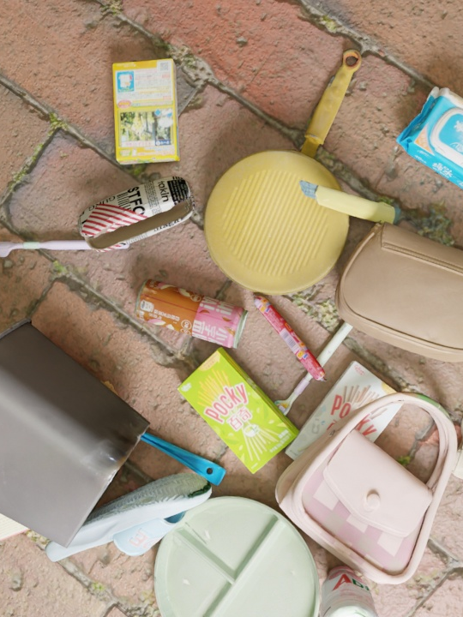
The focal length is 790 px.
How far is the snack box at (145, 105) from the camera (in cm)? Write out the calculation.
Endpoints: (141, 60), (146, 163)
Actual size ≈ 14.4 cm
Size in the image = sqrt((146 - 141)^2 + (163 - 60)^2) = 103 px
Depth = focal length * actual size / size in the image = 790 * 14.4 / 103 = 110.4 cm
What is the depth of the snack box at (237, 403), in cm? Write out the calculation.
Endpoints: (198, 366), (277, 454)
Actual size ≈ 15.9 cm
Size in the image = sqrt((277 - 198)^2 + (454 - 366)^2) = 118 px
Depth = focal length * actual size / size in the image = 790 * 15.9 / 118 = 106.4 cm
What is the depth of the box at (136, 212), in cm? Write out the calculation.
Endpoints: (79, 234), (190, 187)
Actual size ≈ 16.6 cm
Size in the image = sqrt((190 - 79)^2 + (234 - 187)^2) = 121 px
Depth = focal length * actual size / size in the image = 790 * 16.6 / 121 = 108.4 cm
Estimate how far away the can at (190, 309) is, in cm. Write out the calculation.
Endpoints: (137, 297), (242, 329)
Actual size ≈ 15.0 cm
Size in the image = sqrt((242 - 137)^2 + (329 - 297)^2) = 110 px
Depth = focal length * actual size / size in the image = 790 * 15.0 / 110 = 107.7 cm
